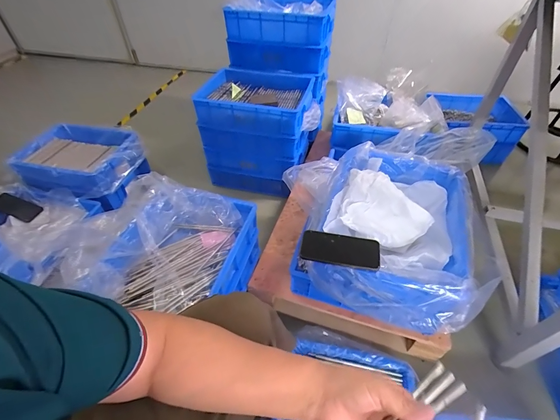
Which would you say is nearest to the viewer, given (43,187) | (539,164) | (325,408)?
(325,408)

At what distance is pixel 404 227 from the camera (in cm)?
68.9

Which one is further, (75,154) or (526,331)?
(75,154)

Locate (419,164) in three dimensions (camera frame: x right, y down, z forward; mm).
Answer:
(378, -123, 790)

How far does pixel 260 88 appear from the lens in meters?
1.14

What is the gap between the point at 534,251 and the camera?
2.448 ft

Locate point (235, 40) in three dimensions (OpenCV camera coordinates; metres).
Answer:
(-0.170, -0.655, 1.123)

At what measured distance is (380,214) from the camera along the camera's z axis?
2.317 ft

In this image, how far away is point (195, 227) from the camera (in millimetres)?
865

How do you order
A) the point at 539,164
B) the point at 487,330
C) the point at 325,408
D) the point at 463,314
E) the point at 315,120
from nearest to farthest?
the point at 325,408, the point at 463,314, the point at 539,164, the point at 487,330, the point at 315,120

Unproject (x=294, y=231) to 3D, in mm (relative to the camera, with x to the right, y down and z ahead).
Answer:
(49, 75, 1011)

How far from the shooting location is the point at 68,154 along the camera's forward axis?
1.27 meters

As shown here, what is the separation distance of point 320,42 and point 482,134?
617mm

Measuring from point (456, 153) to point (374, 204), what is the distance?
463mm

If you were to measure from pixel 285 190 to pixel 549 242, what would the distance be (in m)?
1.17

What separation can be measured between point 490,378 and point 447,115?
3.848ft

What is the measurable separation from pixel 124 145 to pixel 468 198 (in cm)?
129.6

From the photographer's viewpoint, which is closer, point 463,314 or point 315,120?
point 463,314

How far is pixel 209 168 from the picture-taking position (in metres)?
1.23

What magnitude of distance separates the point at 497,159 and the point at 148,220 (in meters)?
1.51

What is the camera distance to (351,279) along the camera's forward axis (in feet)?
1.94

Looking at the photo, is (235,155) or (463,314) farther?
(235,155)

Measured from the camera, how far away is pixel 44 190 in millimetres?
1249
